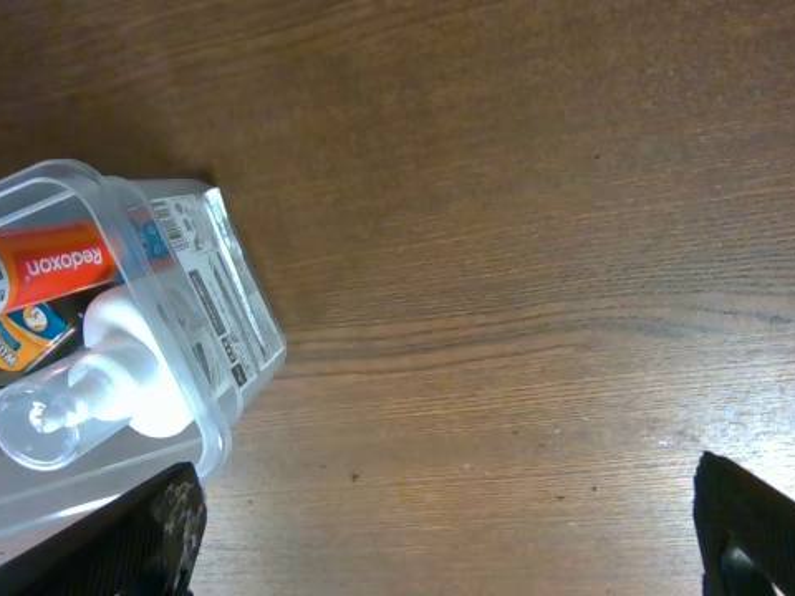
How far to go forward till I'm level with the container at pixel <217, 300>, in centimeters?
about 14.9 centimeters
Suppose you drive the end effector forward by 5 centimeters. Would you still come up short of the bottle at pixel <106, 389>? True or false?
true
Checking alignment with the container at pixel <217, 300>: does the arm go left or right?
left
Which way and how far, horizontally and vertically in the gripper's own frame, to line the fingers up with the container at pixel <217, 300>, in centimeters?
9.7 centimeters left, 3.2 centimeters down
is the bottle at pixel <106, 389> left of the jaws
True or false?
true
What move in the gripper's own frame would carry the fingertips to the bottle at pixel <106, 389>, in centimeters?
11.0 centimeters left, 3.4 centimeters down, 8.0 centimeters forward
